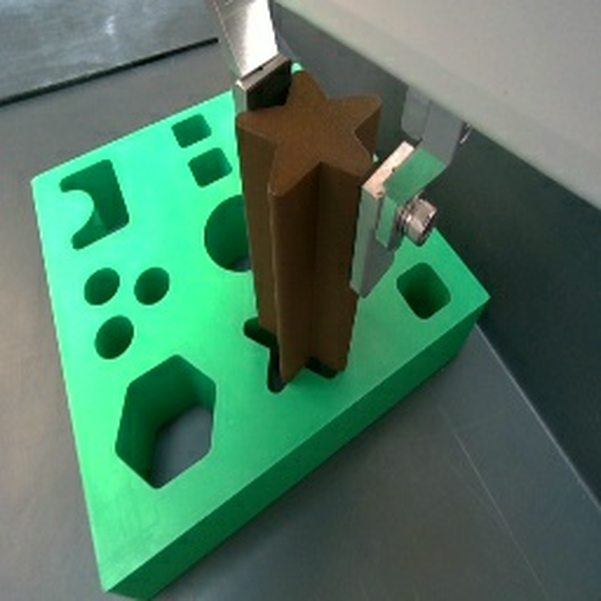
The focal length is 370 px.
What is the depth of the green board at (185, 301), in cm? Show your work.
Actual size ≈ 24.1 cm
Edge pixels: (74, 160), (315, 466)
Apparent size = sqrt((315 - 74)^2 + (466 - 160)^2) = 390 px
Distance from the camera = focal length * actual size / apparent size = 370 * 24.1 / 390 = 22.9 cm
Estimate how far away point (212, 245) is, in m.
0.258
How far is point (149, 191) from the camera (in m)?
0.259
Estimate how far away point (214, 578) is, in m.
0.196
